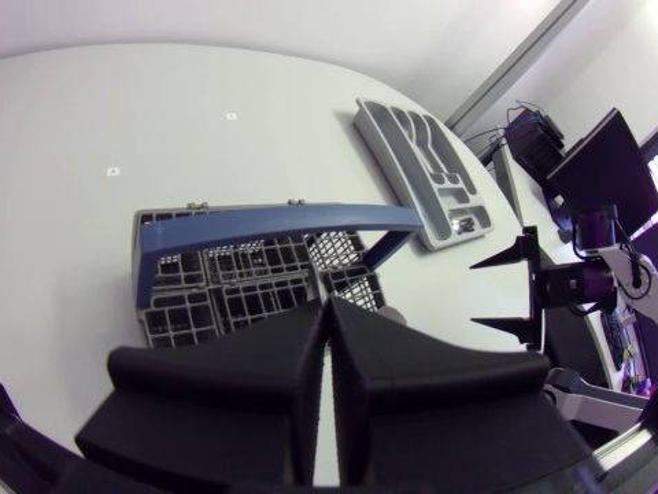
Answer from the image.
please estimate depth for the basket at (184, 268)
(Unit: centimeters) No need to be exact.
Approx. 23 centimetres.
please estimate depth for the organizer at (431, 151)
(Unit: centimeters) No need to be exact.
Approx. 73 centimetres.
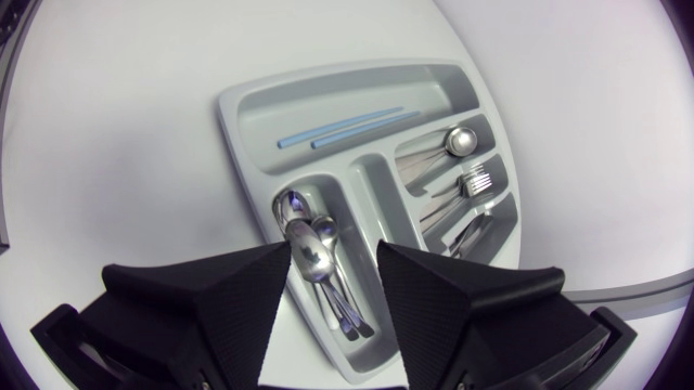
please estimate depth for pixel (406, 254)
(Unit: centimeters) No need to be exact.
Approx. 9 centimetres.
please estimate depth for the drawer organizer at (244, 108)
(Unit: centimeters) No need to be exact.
Approx. 19 centimetres.
